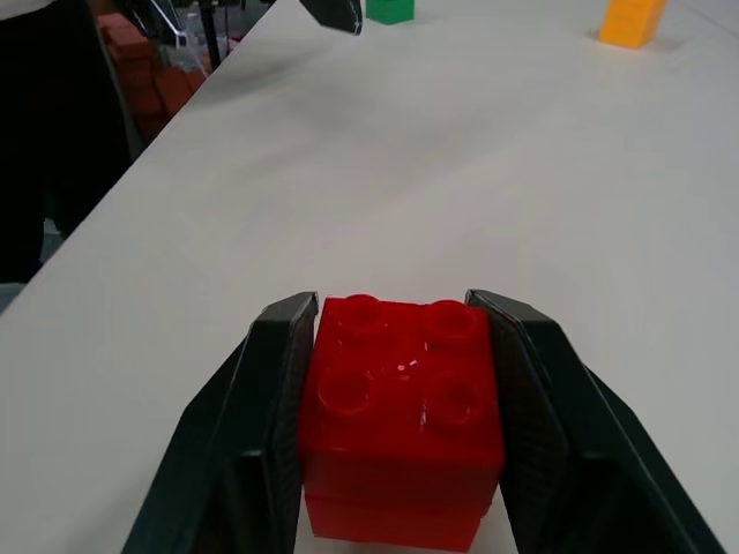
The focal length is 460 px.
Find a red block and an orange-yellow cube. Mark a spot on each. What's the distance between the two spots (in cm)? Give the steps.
Red block: pixel (401, 438), depth ≈ 6.9 cm
Orange-yellow cube: pixel (632, 20), depth ≈ 34.0 cm
Offset in the image plane ≈ 29.1 cm
Depth offset = 34.0 - 6.9 = 27.1 cm
Distance = √(offset in the image plane² + depth offset²) = √(29.1² + 27.1²) = 39.8 cm
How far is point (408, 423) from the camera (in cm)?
7.1
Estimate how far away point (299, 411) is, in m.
0.072
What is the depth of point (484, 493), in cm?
7.2
